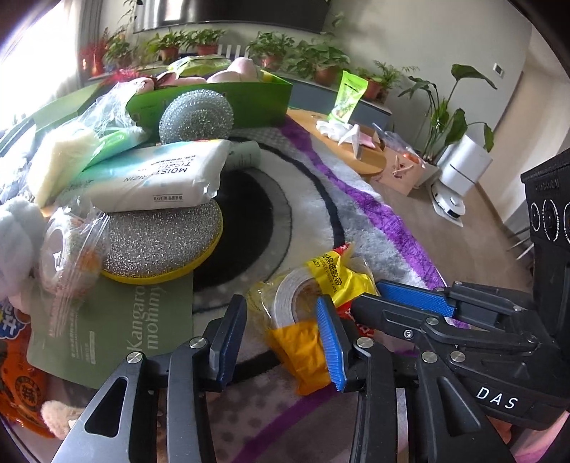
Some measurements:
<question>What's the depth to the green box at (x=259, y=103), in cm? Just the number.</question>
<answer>25.2</answer>
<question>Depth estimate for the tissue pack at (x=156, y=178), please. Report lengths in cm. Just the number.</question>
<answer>11.3</answer>
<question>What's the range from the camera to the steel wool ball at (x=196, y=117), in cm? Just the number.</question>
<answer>17.6</answer>
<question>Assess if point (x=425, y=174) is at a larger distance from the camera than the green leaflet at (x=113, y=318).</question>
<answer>yes</answer>
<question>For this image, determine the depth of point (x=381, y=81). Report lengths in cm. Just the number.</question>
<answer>98.2</answer>
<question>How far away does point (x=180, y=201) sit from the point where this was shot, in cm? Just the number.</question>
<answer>11.4</answer>
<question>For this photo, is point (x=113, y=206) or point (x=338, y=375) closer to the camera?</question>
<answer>point (x=338, y=375)</answer>
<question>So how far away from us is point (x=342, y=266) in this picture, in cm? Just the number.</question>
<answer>13.2</answer>
